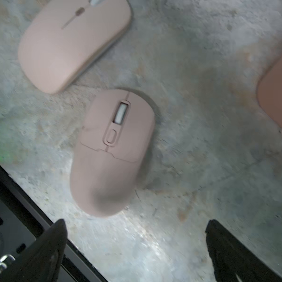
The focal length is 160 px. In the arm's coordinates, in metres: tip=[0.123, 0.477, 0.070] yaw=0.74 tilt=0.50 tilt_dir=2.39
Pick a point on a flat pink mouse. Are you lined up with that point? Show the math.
Flat pink mouse: at (73, 41)
Spot straight below the gripper: (136, 197)
Error right in the picture ≈ -0.053 m
Error up in the picture ≈ 0.129 m
Picture right, in the arm's axes = (cos(yaw), sin(yaw)) = (cos(0.74), sin(0.74)) = (0.738, 0.674)
Picture up, in the arm's axes = (-sin(yaw), cos(yaw)) = (-0.674, 0.738)
Move = error right × picture right + error up × picture up = -0.053 × (0.738, 0.674) + 0.129 × (-0.674, 0.738) = (-0.126, 0.059) m
Target = tip + move = (0.123, 0.477) + (-0.126, 0.059) = (-0.003, 0.536) m
Distance to move = √((-0.126)² + 0.059²) = 0.139 m
Lined up (within 0.02 m)? 0.139 ≥ 0.02, so no
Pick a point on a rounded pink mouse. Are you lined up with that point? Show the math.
Rounded pink mouse: at (112, 151)
Spot straight below the gripper: (136, 197)
Error right in the picture ≈ -0.018 m
Error up in the picture ≈ 0.043 m
Picture right, in the arm's axes = (cos(yaw), sin(yaw)) = (cos(0.74), sin(0.74)) = (0.738, 0.674)
Picture up, in the arm's axes = (-sin(yaw), cos(yaw)) = (-0.674, 0.738)
Move = error right × picture right + error up × picture up = -0.018 × (0.738, 0.674) + 0.043 × (-0.674, 0.738) = (-0.042, 0.020) m
Target = tip + move = (0.123, 0.477) + (-0.042, 0.020) = (0.081, 0.497) m
Distance to move = √((-0.042)² + 0.020²) = 0.047 m
Lined up (within 0.02 m)? 0.047 ≥ 0.02, so no
